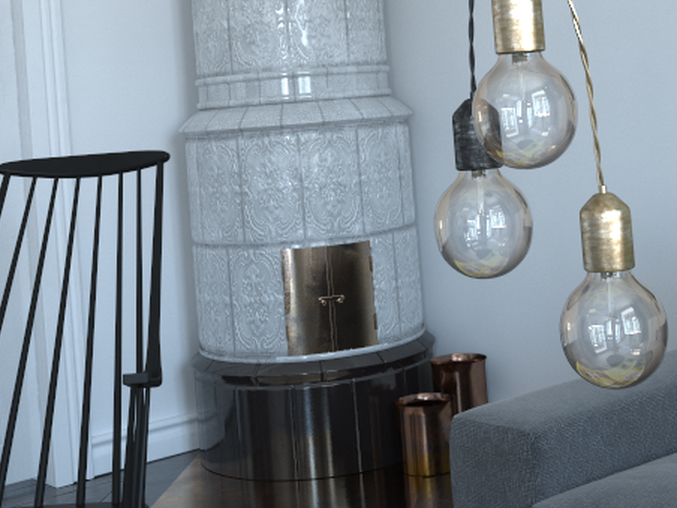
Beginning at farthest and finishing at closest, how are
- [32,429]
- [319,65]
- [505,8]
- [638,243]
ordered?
1. [32,429]
2. [319,65]
3. [638,243]
4. [505,8]

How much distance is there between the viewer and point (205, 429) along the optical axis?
414 cm

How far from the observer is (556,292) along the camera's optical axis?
12.6 feet

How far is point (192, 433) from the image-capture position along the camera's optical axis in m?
4.41

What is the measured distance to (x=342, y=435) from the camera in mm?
3939

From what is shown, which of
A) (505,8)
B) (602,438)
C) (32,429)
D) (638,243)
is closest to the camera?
(505,8)

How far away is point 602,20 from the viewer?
3554 millimetres

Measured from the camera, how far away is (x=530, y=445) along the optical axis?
2349 millimetres

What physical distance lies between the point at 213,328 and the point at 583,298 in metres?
3.22

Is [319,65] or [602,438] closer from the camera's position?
[602,438]

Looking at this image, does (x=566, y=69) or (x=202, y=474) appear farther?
(x=202, y=474)

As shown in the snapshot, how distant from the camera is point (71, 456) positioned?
4155 millimetres

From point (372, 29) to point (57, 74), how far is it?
97 cm

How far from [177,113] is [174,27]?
0.28 metres

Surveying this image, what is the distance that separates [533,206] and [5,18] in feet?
5.57

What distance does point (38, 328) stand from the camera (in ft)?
13.5

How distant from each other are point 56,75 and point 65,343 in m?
0.81

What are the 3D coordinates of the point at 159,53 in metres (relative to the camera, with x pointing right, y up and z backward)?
(-0.58, 0.65, -4.29)

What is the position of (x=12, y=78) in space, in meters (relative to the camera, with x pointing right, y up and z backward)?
(-0.99, 0.54, -4.05)

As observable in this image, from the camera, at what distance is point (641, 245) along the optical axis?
3564mm

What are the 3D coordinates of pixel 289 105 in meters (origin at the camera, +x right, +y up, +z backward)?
(-0.14, 0.44, -3.89)

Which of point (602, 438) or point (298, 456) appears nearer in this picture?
point (602, 438)

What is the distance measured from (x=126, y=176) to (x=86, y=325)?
48 centimetres
